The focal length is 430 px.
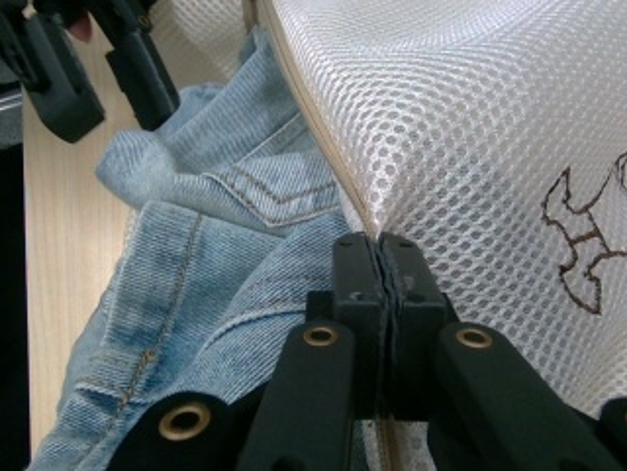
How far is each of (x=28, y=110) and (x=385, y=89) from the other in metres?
0.29

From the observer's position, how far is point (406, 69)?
0.430 feet

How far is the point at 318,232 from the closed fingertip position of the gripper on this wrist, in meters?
0.03

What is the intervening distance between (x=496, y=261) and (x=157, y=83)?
0.538 ft

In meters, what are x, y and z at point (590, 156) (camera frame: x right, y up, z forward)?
(0.102, 0.029, 0.152)

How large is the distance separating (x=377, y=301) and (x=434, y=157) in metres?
0.06

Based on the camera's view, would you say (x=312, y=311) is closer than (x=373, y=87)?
Yes

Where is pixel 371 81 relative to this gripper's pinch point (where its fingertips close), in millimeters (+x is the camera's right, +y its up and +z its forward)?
(5, 55, 16)

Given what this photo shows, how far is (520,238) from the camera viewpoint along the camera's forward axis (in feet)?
0.42

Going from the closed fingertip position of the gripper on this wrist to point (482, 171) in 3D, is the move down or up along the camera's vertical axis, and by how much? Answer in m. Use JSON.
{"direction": "up", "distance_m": 0.027}

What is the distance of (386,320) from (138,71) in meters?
0.17

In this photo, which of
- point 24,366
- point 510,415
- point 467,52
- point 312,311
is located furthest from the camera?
point 24,366

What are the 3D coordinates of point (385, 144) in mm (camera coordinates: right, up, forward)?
(20, 25, 115)

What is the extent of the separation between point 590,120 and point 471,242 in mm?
75

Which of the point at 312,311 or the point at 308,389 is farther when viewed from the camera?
the point at 312,311

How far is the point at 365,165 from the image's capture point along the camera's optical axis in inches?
4.58

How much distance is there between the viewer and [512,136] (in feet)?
0.42

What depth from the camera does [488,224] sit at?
0.12 meters

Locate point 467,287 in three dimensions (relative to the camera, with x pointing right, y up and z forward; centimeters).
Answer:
(4.3, -1.5, 11.9)

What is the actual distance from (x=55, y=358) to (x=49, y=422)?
0.03 m

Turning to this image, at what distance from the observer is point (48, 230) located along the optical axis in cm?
26.1

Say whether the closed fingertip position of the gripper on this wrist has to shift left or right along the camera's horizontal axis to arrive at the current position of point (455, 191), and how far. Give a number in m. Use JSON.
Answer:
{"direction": "right", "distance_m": 0.027}

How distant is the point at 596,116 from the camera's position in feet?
0.50

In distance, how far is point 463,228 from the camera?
0.12 metres

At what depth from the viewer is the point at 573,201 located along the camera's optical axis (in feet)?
0.48

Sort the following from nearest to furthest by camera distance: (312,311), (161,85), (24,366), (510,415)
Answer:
(510,415) → (312,311) → (161,85) → (24,366)

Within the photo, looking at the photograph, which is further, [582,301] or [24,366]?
[24,366]
